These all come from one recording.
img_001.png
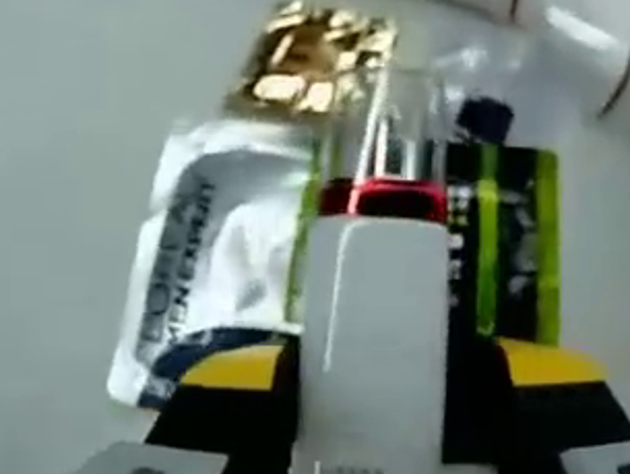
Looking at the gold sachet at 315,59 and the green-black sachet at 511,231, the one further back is the gold sachet.
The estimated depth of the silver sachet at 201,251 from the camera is 16.1 centimetres.
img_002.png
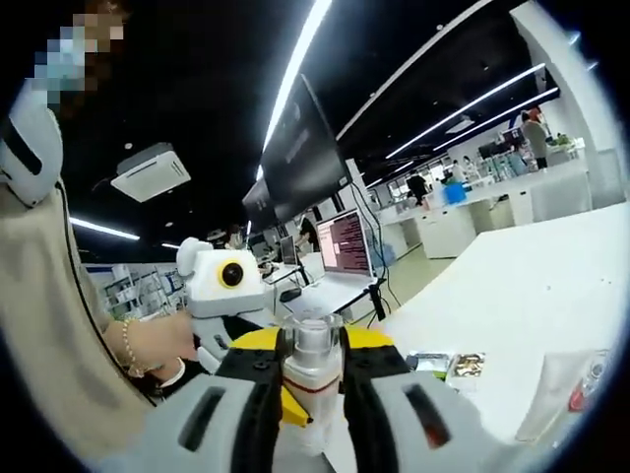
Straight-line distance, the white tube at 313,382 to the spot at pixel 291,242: 149.5 centimetres.
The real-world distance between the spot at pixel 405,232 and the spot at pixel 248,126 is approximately 335.2 centimetres.
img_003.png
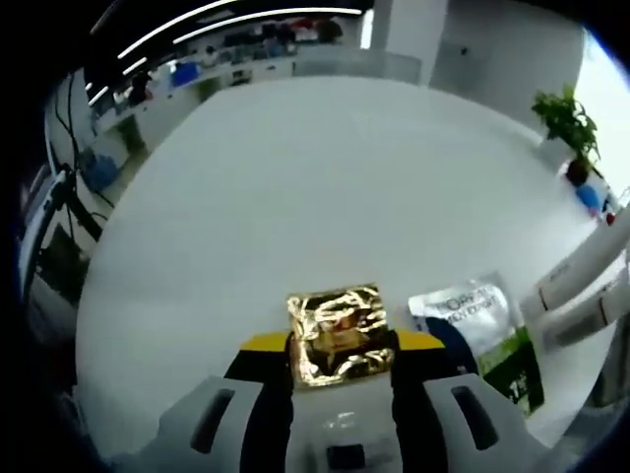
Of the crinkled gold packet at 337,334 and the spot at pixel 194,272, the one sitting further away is the spot at pixel 194,272.
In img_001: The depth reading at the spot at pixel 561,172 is 15.1 centimetres.
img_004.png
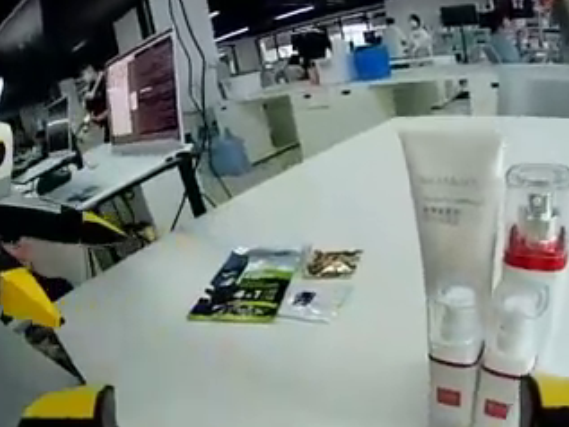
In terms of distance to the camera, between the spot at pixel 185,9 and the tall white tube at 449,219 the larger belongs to the spot at pixel 185,9.
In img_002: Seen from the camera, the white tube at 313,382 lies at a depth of 8.6 centimetres.
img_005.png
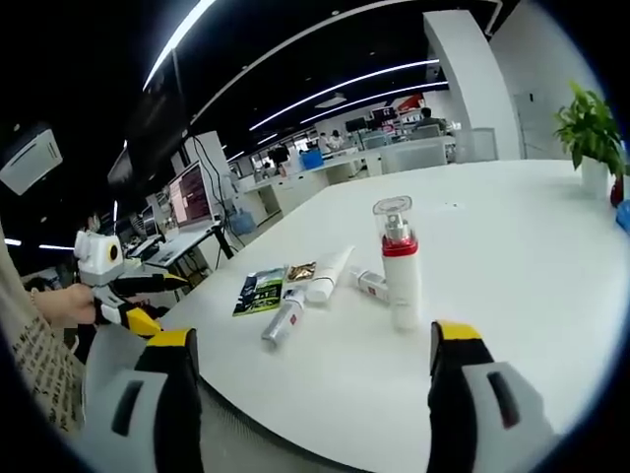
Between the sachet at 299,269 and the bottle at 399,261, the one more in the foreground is the bottle.
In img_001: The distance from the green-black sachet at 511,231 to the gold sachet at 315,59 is 10.9 centimetres.
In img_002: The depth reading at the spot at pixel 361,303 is 217.5 centimetres.
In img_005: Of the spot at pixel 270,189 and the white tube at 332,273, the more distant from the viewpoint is the spot at pixel 270,189.
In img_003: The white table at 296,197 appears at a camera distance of 20.8 centimetres.
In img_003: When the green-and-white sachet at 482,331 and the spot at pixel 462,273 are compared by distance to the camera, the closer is the green-and-white sachet at 482,331.
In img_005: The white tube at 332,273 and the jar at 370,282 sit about 8.4 centimetres from each other.
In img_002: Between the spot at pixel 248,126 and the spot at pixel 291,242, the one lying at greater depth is the spot at pixel 248,126.
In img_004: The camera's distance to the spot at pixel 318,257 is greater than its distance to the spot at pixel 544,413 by 41.4 centimetres.
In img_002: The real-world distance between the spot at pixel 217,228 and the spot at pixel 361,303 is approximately 454.9 centimetres.
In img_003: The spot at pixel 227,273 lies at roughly 15.5 centimetres from the camera.
